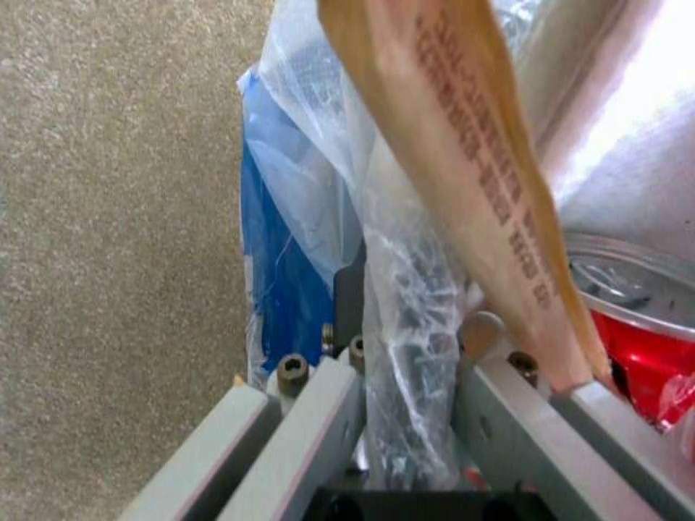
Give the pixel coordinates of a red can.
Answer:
[638, 347]

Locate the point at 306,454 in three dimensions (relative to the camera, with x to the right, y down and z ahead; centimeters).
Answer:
(-0.8, 2.9, 7.1)

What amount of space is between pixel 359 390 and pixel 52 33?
29.2 centimetres

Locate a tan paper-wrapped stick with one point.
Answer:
(470, 181)

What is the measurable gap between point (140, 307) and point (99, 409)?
0.059m

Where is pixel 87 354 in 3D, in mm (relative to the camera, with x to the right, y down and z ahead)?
(-181, 50, 248)

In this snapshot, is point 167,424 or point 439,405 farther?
point 167,424

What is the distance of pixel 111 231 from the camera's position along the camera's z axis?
0.839 feet

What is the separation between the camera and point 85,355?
9.72 inches

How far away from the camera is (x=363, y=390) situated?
0.321ft

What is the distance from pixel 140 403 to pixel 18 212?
12.5 cm

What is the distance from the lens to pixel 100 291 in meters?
0.252

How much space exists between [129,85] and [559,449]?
1.012 ft

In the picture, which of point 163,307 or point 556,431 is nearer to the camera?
point 556,431

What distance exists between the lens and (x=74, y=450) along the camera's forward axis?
9.55 inches

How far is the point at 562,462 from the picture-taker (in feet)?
0.214

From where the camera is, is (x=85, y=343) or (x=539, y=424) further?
(x=85, y=343)

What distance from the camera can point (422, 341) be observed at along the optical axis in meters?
0.089

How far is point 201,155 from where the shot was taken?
285mm
